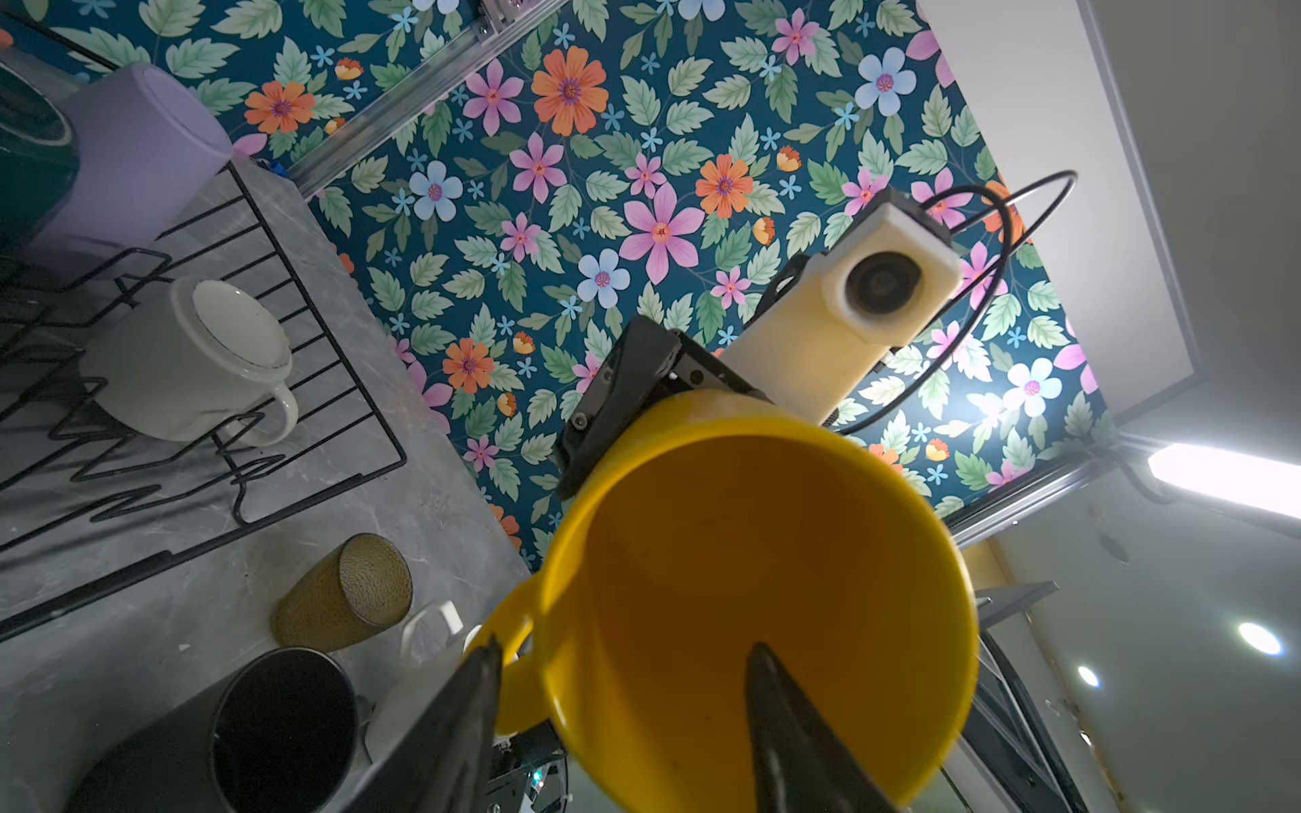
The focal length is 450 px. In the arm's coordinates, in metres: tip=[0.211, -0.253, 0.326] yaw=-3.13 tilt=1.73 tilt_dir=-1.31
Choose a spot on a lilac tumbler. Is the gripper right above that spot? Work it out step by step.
Lilac tumbler: pixel (134, 154)
Where the gripper would land: (620, 674)
Error right in the picture ≈ -0.310 m
Error up in the picture ≈ 0.228 m
Picture right, in the arm's axes = (cos(yaw), sin(yaw)) = (cos(-3.13), sin(-3.13)) = (-1.000, -0.012)
Picture up, in the arm's axes = (-sin(yaw), cos(yaw)) = (0.012, -1.000)
Move = error right × picture right + error up × picture up = -0.310 × (-1.000, -0.012) + 0.228 × (0.012, -1.000) = (0.313, -0.224) m
Goal = tip + move = (0.211, -0.253) + (0.313, -0.224) = (0.524, -0.477) m
Distance to move = √(0.313² + (-0.224)²) = 0.385 m
Lined up (within 0.02 m)? 0.385 ≥ 0.02, so no
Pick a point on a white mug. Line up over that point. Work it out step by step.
White mug: pixel (183, 366)
Where the gripper would land: (620, 674)
Error right in the picture ≈ -0.191 m
Error up in the picture ≈ 0.207 m
Picture right, in the arm's axes = (cos(yaw), sin(yaw)) = (cos(-3.13), sin(-3.13)) = (-1.000, -0.012)
Picture up, in the arm's axes = (-sin(yaw), cos(yaw)) = (0.012, -1.000)
Move = error right × picture right + error up × picture up = -0.191 × (-1.000, -0.012) + 0.207 × (0.012, -1.000) = (0.193, -0.205) m
Goal = tip + move = (0.211, -0.253) + (0.193, -0.205) = (0.404, -0.458) m
Distance to move = √(0.193² + (-0.205)²) = 0.282 m
Lined up before the move (within 0.02 m)? 0.282 ≥ 0.02, so no
